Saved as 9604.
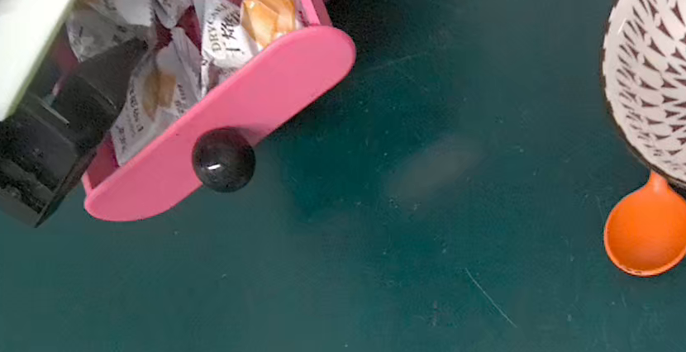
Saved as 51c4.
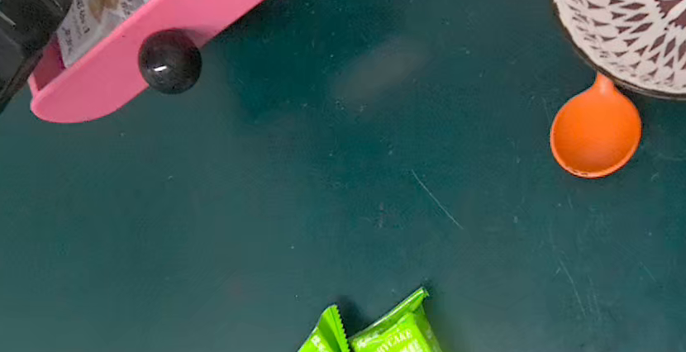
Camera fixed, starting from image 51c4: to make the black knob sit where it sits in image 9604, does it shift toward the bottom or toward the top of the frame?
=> toward the bottom
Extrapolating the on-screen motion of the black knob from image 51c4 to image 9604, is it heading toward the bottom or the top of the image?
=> the bottom
